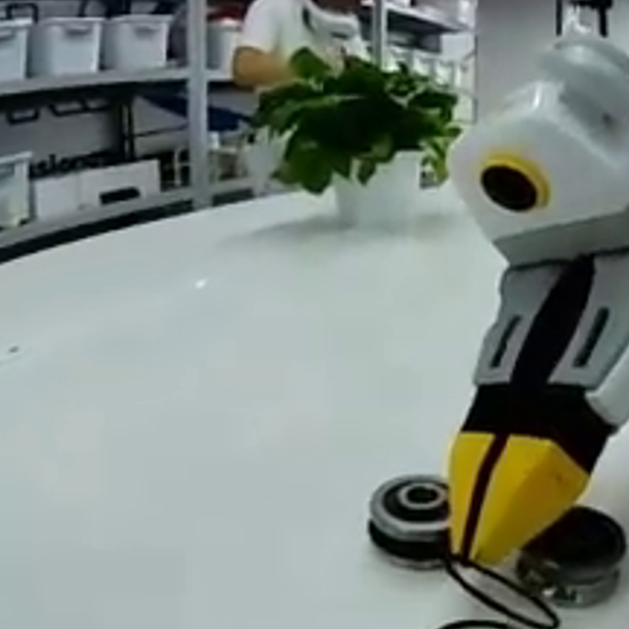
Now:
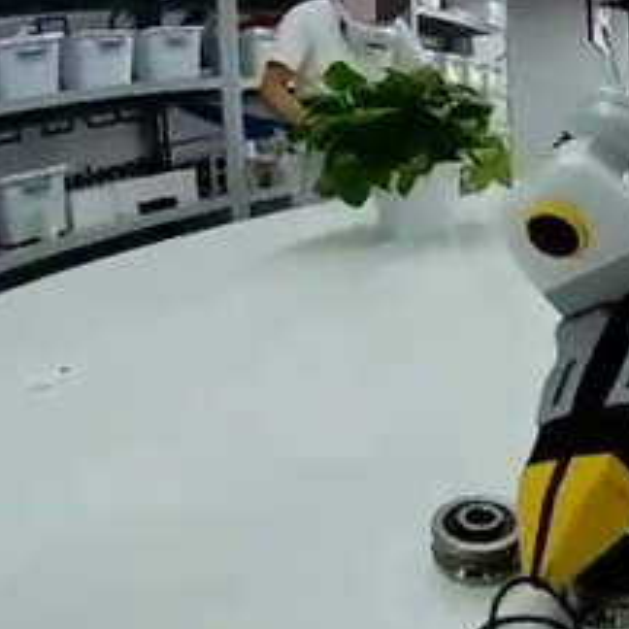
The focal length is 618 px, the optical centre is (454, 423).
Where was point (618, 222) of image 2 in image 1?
[582, 181]
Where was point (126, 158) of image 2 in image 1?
[90, 148]
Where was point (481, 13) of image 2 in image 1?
[451, 11]
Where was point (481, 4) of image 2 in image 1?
[452, 2]
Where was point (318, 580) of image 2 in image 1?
[263, 555]
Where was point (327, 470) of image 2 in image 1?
[276, 445]
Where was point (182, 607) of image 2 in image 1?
[120, 582]
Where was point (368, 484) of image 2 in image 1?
[318, 460]
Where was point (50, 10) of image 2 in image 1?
out of view
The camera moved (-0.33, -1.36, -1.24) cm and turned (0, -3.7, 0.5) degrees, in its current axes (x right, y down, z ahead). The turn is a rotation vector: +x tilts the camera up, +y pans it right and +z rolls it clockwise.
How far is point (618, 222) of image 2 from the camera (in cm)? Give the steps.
Match in image 1: (582, 181)
Lens distortion: too large to triangulate
Estimated depth ~ 23.1 cm
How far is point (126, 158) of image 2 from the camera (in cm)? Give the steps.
Match in image 1: (90, 148)
Lens distortion: too large to triangulate
Estimated depth ~ 238.4 cm
